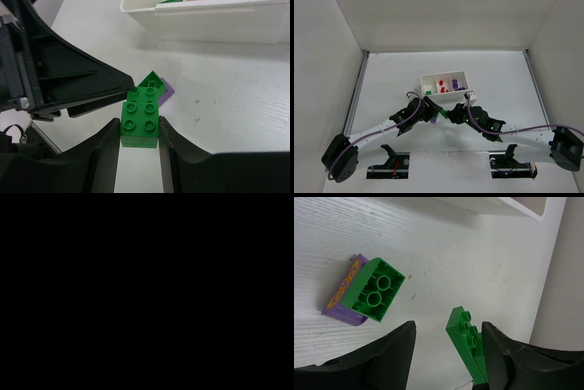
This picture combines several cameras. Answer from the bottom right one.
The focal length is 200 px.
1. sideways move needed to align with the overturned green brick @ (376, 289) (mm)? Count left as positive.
64
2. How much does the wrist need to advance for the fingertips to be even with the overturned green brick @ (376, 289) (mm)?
34
